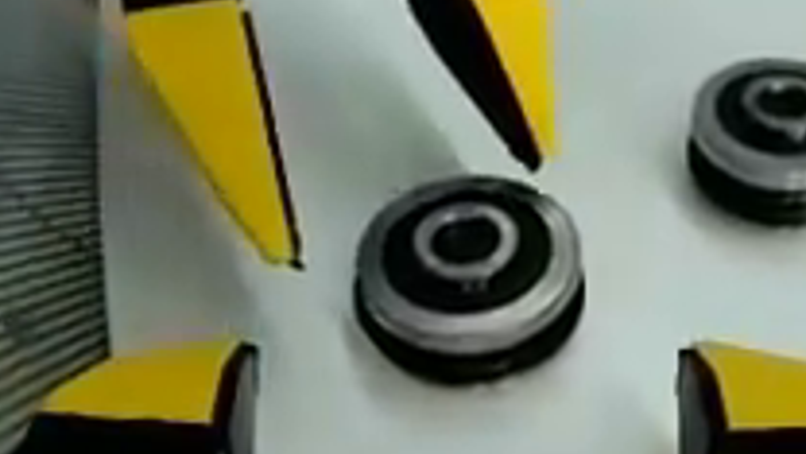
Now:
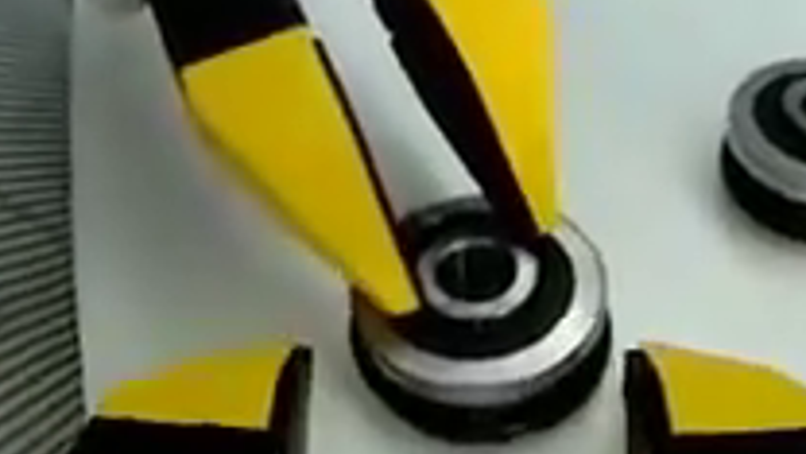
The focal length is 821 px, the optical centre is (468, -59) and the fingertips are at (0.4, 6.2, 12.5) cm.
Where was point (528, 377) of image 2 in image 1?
[509, 329]
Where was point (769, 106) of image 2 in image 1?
[729, 102]
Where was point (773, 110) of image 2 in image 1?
[733, 105]
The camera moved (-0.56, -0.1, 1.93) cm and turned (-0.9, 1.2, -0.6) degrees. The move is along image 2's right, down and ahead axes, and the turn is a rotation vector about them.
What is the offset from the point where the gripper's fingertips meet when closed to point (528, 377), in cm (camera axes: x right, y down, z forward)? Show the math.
In image 1: (509, 329)
Lens distortion: too large to triangulate
Estimated depth ~ 10.8 cm
Right of the camera ~ 0.9 cm
Down from the camera ~ 6.4 cm
Offset = (right, down, depth) - fingertips = (0.9, 6.4, 10.8) - (0.4, 6.2, 12.5) = (0.5, 0.2, -1.7) cm
Would closing now pinch that exact spot? yes
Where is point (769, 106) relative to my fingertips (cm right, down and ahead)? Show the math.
In image 1: (729, 102)
Lens distortion: too large to triangulate
Estimated depth ~ 15.7 cm
Right of the camera ~ 6.1 cm
Down from the camera ~ 3.4 cm
Offset = (right, down, depth) - fingertips = (6.1, 3.4, 15.7) - (0.4, 6.2, 12.5) = (5.7, -2.8, 3.2) cm
Would closing now pinch that exact spot? no
